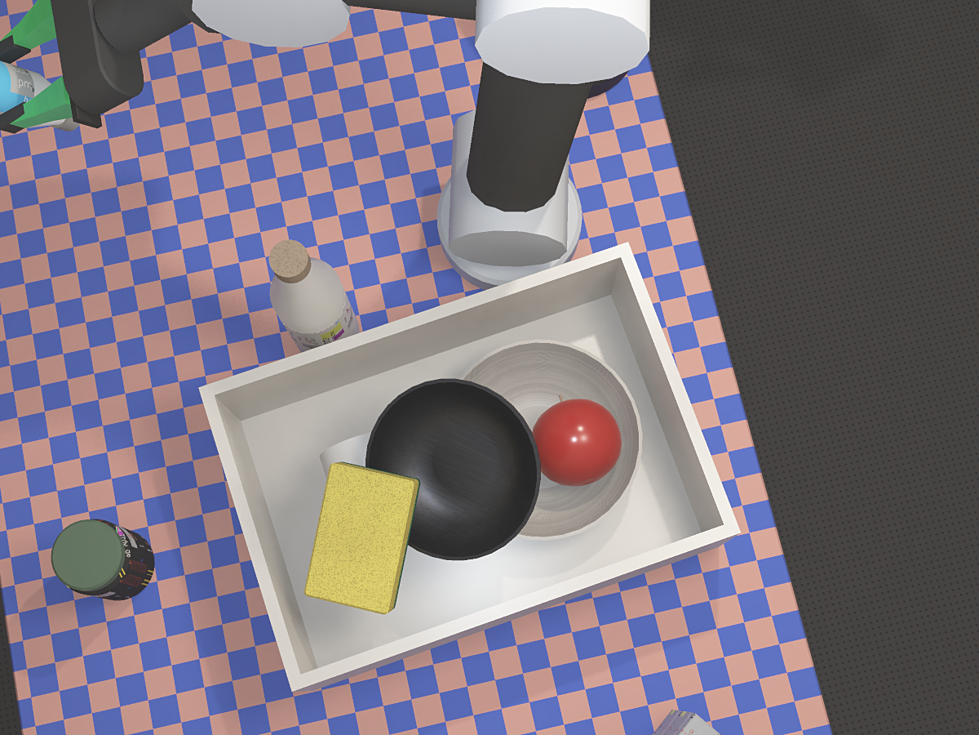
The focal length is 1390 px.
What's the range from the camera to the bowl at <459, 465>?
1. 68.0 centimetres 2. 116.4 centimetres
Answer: 2
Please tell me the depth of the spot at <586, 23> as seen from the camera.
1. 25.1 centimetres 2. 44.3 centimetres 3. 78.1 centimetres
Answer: 3
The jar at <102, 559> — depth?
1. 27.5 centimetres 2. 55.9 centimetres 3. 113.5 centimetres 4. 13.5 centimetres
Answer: 3
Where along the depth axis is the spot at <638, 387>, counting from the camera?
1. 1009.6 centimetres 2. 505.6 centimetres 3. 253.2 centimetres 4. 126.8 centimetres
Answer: 4
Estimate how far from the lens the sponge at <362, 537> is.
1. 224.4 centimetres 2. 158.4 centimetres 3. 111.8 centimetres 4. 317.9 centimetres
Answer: 3
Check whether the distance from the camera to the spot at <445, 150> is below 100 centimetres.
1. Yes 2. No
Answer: 2
